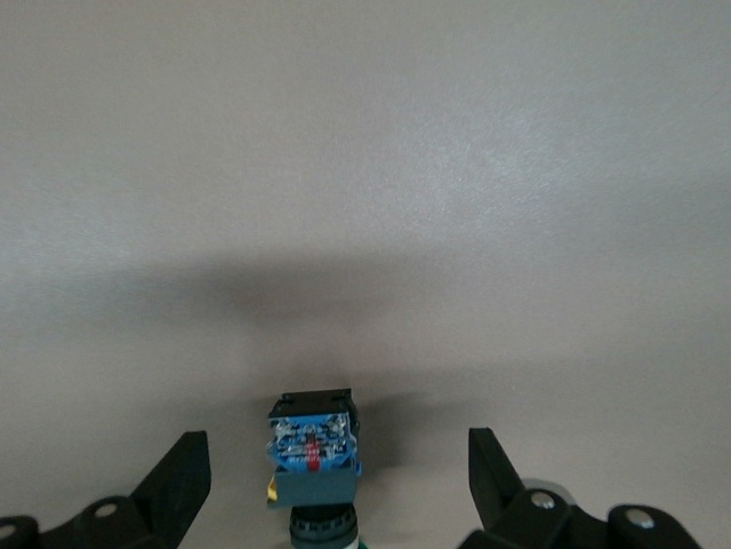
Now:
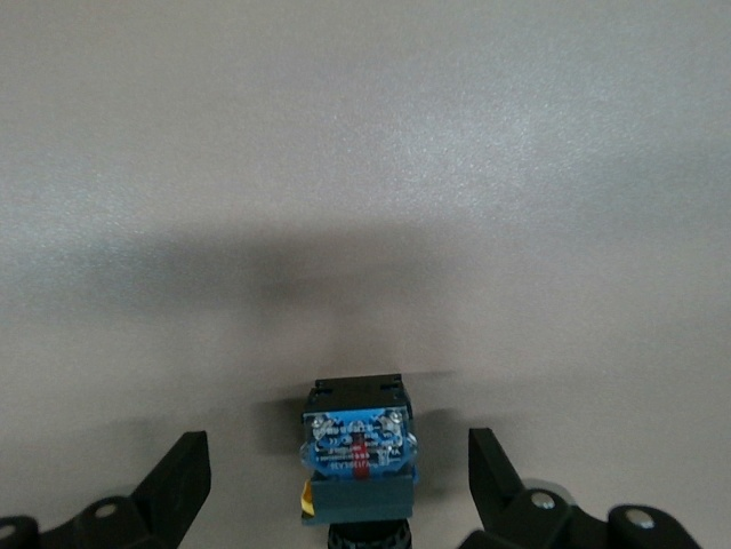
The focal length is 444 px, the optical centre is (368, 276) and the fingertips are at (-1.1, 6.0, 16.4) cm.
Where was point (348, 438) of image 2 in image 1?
[303, 438]
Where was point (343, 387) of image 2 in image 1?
[303, 398]
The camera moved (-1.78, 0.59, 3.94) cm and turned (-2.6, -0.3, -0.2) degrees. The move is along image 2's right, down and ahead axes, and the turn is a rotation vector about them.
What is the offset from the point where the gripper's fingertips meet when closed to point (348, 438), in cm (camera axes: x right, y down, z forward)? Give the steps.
In image 1: (303, 438)
Lens distortion: small
Corrected for the turn = (303, 438) rotated by (2.6, 0.3, 0.2) degrees = (306, 415)
Disparity in x = 306 - 348 = -42 px
Pixels from centre = 306 - 368 = -62 px
Depth = (focal length · move right - pixels from centre · move ahead) / disparity = (444 · (-1.78) - (-62) · 3.94) / (-42) = (-790.32 - (-244.28)) / (-42) = -546.04 / (-42) = 13.0 cm
Right of the camera = (x - centre x) · depth / focal length = (348 - 368) · 13.0 / 444 = -0.6 cm
Down from the camera = (y - centre y) · depth / focal length = (438 - 276) · 13.0 / 444 = 4.7 cm
Offset = (right, down, depth) - fingertips = (-0.6, 4.7, 13.0) - (-1.1, 6.0, 16.4) = (0.5, -1.3, -3.4) cm
Between the fingers? maybe
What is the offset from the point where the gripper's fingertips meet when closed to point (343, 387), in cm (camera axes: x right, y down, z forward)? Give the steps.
In image 1: (303, 398)
Lens distortion: small
Corrected for the turn = (303, 398) rotated by (2.6, 0.3, 0.2) degrees = (306, 376)
Disparity in x = 306 - 343 = -37 px
Pixels from centre = 306 - 368 = -62 px
Depth = (focal length · move right - pixels from centre · move ahead) / disparity = (444 · (-1.78) - (-62) · 3.94) / (-37) = (-790.32 - (-244.28)) / (-37) = -546.04 / (-37) = 14.8 cm
Right of the camera = (x - centre x) · depth / focal length = (343 - 368) · 14.8 / 444 = -0.8 cm
Down from the camera = (y - centre y) · depth / focal length = (387 - 276) · 14.8 / 444 = 3.7 cm
Offset = (right, down, depth) - fingertips = (-0.8, 3.7, 14.8) - (-1.1, 6.0, 16.4) = (0.3, -2.3, -1.6) cm
Between the fingers? no
